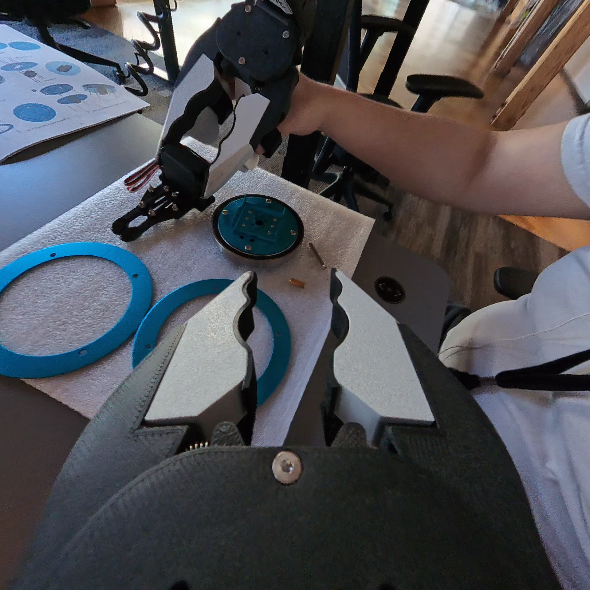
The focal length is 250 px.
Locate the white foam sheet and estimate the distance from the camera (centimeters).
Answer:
(191, 255), 24.0 centimeters

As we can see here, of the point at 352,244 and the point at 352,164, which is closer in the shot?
the point at 352,244

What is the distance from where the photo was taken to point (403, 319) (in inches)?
9.94

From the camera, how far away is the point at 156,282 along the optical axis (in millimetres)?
219

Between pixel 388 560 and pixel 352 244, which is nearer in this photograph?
pixel 388 560

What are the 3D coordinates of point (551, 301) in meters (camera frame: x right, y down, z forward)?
(0.249, 0.007, 0.241)

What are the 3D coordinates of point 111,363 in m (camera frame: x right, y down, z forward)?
(-0.133, 0.050, 0.179)

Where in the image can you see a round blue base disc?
[258, 225]

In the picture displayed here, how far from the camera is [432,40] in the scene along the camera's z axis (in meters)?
3.64

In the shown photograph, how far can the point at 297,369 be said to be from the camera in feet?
0.66

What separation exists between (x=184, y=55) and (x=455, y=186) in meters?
2.80

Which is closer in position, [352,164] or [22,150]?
[22,150]

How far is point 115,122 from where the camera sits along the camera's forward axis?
33.0 cm

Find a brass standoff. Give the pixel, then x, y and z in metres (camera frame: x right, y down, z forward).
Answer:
(296,282), at (0.002, -0.012, 0.240)

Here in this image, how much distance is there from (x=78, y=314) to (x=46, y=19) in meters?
1.94

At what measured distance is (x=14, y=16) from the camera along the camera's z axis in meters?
1.13

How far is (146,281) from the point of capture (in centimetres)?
21.5

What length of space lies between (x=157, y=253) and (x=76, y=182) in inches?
5.26

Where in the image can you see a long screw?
[317,255]

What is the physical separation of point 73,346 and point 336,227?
27.0 cm

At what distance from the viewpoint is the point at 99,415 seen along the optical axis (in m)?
0.06
